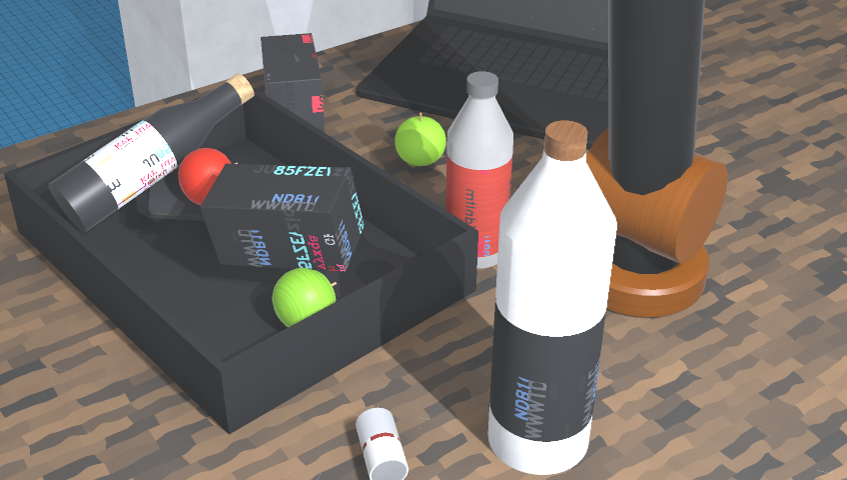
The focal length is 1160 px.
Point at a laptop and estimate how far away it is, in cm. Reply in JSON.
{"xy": [511, 45], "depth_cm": 158.2}
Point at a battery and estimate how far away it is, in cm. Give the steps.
Pixel: (381, 445)
Edges: (363, 450), (400, 440)
Span in the image = sqrt((400 - 363)^2 + (450 - 440)^2) = 38 px
Physical span ≈ 3.2 cm
Distance = focal length * physical span / span in the image = 1160 * 3.2 / 38 = 97.7 cm
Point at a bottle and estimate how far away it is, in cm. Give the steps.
Pixel: (479, 164)
Edges: (476, 228), (483, 71)
Span in the image = sqrt((483 - 476)^2 + (228 - 71)^2) = 157 px
Physical span ≈ 16.0 cm
Distance = focal length * physical span / span in the image = 1160 * 16.0 / 157 = 118.2 cm
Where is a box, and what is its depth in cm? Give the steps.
Pixel: (294, 75)
Edges: (264, 87), (320, 82)
Span in the image = sqrt((320 - 264)^2 + (87 - 82)^2) = 56 px
Physical span ≈ 6.5 cm
Distance = focal length * physical span / span in the image = 1160 * 6.5 / 56 = 134.6 cm
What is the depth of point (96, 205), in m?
1.16
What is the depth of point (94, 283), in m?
1.13
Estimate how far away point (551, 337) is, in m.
0.89
